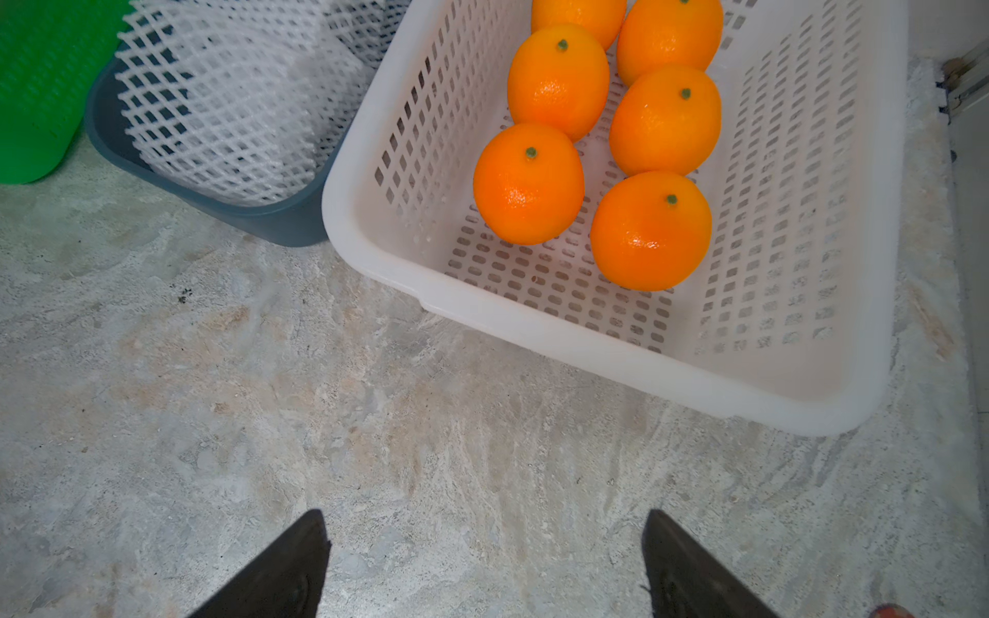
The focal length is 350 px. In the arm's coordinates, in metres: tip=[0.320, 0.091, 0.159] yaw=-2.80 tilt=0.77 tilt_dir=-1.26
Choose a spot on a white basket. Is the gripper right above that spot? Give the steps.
White basket: at (642, 368)
Spot straight below the gripper: (472, 478)
Gap right in the image ~ 0.073 m
Gap up in the image ~ 0.050 m
Image right, in the arm's axes = (cos(yaw), sin(yaw)) = (cos(-2.80), sin(-2.80)) = (-0.942, -0.335)
Image up, in the arm's axes = (-sin(yaw), cos(yaw)) = (0.335, -0.942)
Move = gap right * image right + gap up * image up = 0.073 * (-0.942, -0.335) + 0.050 * (0.335, -0.942) = (-0.052, -0.072) m
New position = tip + move = (0.320, 0.091) + (-0.052, -0.072) = (0.268, 0.019) m
Length of the move = sqrt((-0.052)**2 + (-0.072)**2) = 0.089 m
Lined up (within 0.02 m)? 0.089 >= 0.02, so no
